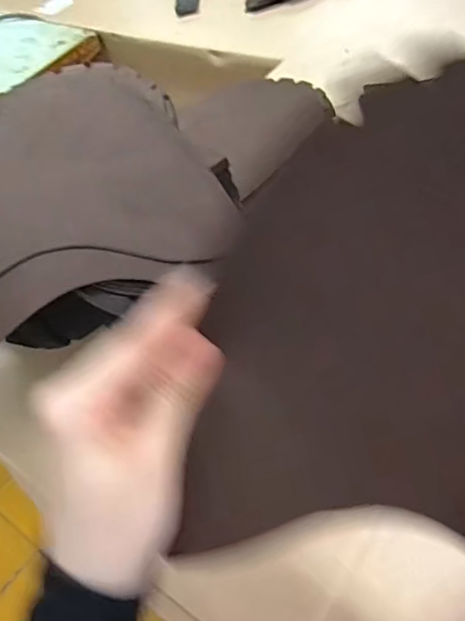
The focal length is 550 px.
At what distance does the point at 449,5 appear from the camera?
0.881 m

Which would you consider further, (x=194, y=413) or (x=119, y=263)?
(x=119, y=263)

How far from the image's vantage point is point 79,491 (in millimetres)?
215

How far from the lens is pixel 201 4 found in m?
1.124

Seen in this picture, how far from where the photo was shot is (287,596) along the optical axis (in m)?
0.377

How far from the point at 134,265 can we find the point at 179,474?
0.200 m

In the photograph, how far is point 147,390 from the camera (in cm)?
22.6

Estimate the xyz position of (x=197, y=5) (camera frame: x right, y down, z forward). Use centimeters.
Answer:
(-7.1, -62.7, 111.9)

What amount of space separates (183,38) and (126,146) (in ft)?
2.404

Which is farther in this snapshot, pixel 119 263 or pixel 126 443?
pixel 119 263

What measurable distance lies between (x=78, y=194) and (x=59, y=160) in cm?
4.2

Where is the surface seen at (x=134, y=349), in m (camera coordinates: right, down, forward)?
(-0.040, 0.016, 0.225)

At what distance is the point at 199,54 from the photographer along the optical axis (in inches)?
39.37

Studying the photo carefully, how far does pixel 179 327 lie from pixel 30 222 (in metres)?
0.243

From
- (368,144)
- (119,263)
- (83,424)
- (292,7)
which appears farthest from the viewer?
(292,7)

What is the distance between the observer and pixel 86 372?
21.9cm

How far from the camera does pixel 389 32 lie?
85.7 cm

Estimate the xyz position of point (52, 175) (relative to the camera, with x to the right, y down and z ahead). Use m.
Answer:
(-0.144, -0.108, 0.437)

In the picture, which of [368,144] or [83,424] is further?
[368,144]

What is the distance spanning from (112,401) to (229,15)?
3.448 feet

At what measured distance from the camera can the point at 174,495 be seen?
227 mm

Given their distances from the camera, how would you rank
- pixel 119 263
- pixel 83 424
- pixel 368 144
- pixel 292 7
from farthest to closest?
pixel 292 7 > pixel 119 263 > pixel 368 144 > pixel 83 424

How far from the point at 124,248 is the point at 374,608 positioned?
0.302m
